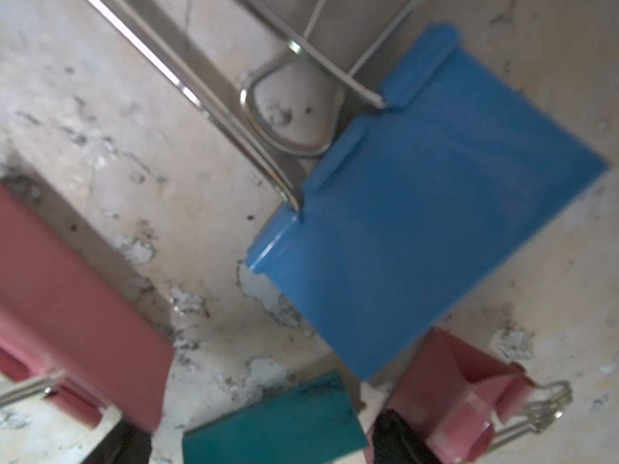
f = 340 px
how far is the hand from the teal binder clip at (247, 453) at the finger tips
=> 0.9 centimetres
